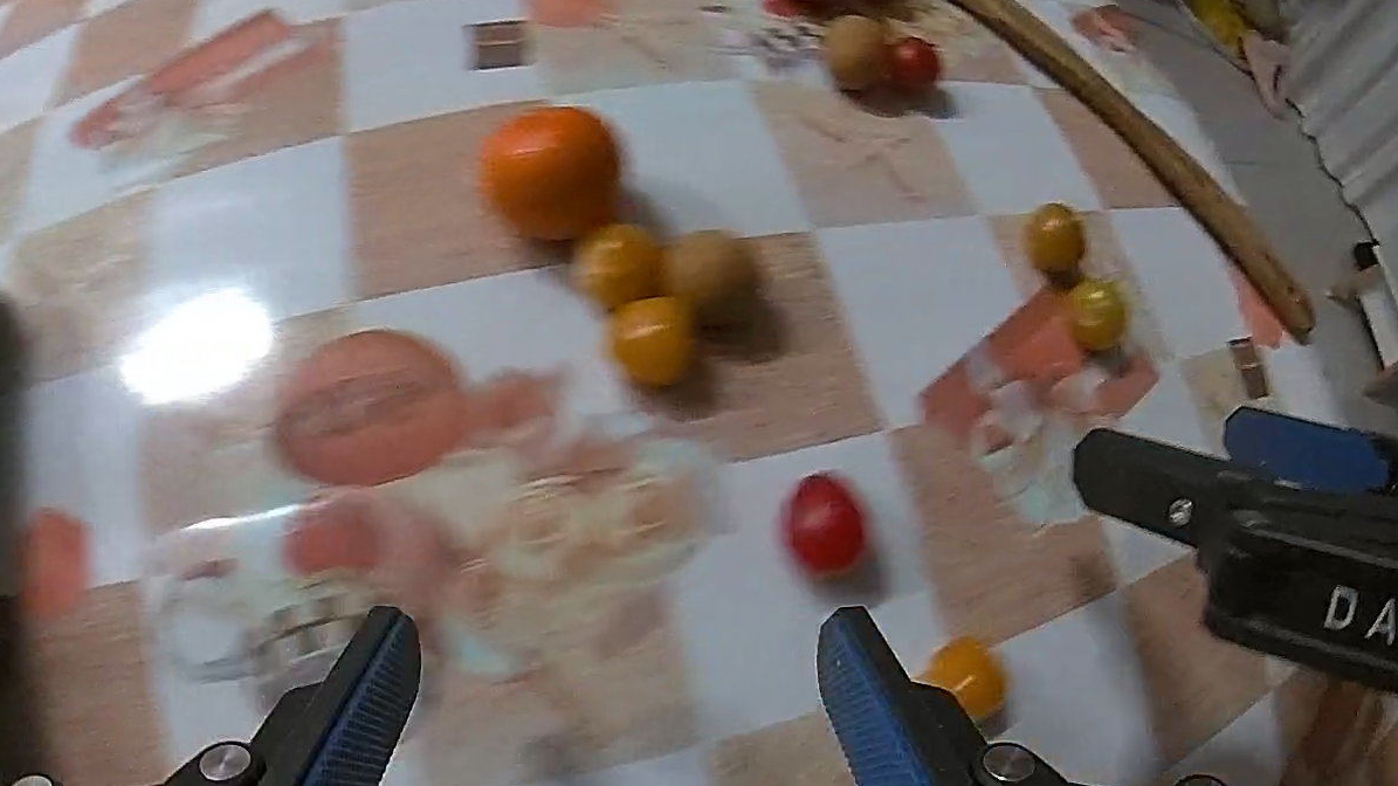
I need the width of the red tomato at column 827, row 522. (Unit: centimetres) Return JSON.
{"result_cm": 2}
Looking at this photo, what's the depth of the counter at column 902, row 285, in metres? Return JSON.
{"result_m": 0.20}
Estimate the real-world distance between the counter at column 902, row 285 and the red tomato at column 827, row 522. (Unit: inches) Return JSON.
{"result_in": 3}
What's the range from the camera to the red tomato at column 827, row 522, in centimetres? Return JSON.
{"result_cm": 15}
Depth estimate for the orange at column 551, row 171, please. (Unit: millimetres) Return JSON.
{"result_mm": 166}
